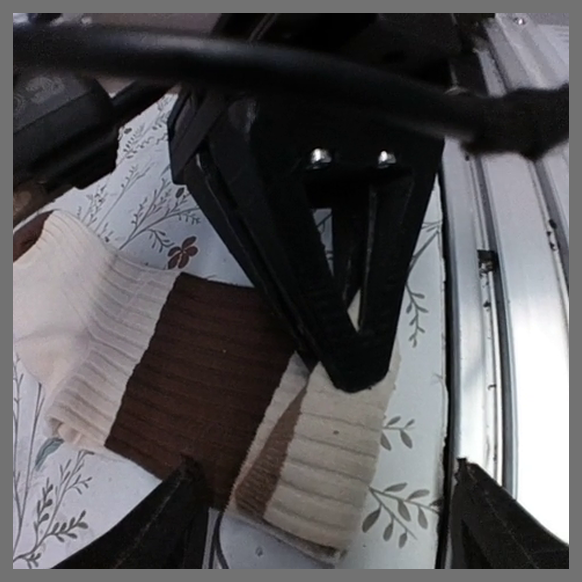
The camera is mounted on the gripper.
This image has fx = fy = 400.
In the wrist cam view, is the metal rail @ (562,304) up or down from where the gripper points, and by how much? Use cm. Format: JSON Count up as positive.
{"up_cm": 2.8}

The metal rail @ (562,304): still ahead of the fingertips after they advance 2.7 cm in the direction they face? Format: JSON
{"answer": true}

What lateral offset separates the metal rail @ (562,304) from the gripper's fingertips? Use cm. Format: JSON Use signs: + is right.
{"right_cm": 8.3}

